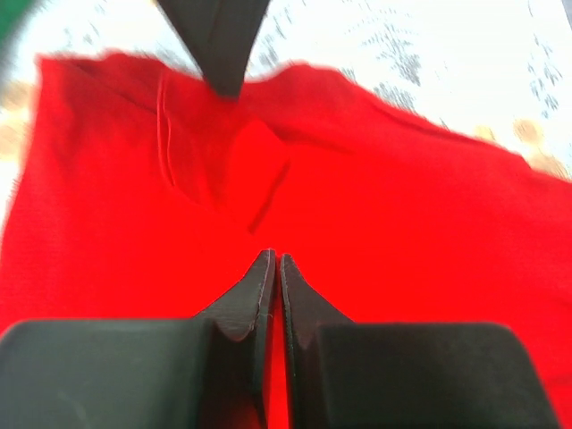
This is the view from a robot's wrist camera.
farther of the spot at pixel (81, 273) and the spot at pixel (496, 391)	spot at pixel (81, 273)
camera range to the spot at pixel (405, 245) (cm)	23.5
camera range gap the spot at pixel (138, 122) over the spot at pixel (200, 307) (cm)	4.7
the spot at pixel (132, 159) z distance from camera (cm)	23.9
